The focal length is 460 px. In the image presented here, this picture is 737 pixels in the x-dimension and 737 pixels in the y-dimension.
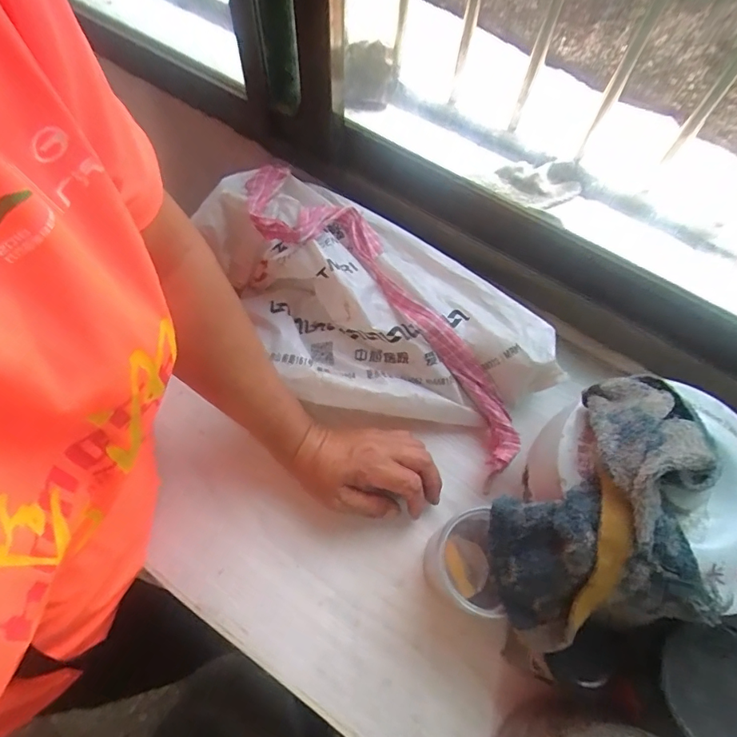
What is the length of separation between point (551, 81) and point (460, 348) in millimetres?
414

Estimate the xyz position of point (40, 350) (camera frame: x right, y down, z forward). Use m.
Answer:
(-0.143, -0.008, 0.199)

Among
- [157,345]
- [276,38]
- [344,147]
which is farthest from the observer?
[344,147]

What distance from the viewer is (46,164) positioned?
195 mm

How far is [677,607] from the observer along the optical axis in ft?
0.994

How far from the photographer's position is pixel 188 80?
602 mm

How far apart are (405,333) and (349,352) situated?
0.063 m

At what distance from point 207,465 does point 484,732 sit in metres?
0.346

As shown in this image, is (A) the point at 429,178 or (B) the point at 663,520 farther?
(A) the point at 429,178

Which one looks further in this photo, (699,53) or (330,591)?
(699,53)

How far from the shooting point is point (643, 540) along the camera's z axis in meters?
0.291

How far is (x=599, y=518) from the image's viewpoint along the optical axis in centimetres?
30.9

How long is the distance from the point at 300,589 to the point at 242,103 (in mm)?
569

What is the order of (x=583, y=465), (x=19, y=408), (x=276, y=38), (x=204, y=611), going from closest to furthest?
(x=19, y=408) < (x=583, y=465) < (x=204, y=611) < (x=276, y=38)

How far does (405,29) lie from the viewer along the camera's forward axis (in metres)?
0.629

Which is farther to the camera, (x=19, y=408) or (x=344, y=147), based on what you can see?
(x=344, y=147)

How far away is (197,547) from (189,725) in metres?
0.806

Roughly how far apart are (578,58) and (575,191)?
150 mm

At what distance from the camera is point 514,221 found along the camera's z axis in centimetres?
52.4

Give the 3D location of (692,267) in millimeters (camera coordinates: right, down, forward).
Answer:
(437, -136, 614)

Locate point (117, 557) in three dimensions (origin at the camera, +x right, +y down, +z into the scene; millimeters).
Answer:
(-204, 154, 371)

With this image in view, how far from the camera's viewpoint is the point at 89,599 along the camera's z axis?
1.134ft

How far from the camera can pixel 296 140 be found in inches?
22.47
